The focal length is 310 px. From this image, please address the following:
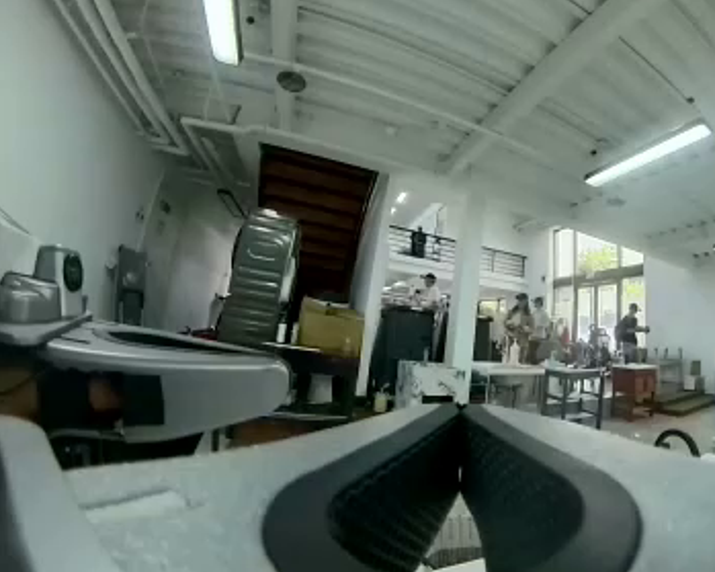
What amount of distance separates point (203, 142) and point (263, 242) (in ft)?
4.516

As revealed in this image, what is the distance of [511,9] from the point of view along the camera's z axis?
119.0 centimetres

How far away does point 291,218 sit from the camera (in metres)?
3.088

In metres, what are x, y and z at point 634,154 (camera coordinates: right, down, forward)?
(2.019, -0.993, 1.569)

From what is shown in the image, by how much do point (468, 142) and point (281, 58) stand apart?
168.8cm

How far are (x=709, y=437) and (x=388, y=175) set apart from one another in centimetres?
480.6

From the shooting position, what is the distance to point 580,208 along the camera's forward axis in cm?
321.3

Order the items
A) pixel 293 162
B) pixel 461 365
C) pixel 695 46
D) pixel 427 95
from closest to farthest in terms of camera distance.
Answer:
pixel 695 46, pixel 427 95, pixel 461 365, pixel 293 162

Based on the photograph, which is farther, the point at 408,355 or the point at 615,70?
the point at 408,355

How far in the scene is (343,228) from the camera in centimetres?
397.4

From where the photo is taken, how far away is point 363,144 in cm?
287.2

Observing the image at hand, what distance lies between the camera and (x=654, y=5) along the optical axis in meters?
0.637

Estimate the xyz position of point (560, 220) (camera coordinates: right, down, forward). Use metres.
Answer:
(2.518, -0.819, 3.262)

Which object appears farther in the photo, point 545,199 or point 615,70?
point 545,199

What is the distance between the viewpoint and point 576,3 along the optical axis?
97.4 centimetres

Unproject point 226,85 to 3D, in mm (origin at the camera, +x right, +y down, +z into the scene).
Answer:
(-1280, -1723, 2524)

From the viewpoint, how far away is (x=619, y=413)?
3.170 metres

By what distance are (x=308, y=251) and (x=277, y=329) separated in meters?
1.866

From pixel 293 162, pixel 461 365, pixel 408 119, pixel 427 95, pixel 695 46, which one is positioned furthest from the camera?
pixel 293 162

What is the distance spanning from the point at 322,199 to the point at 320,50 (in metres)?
1.870

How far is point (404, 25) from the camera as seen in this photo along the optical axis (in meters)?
1.552

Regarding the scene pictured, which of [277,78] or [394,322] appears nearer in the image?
[277,78]

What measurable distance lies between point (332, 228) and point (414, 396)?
96.91 inches
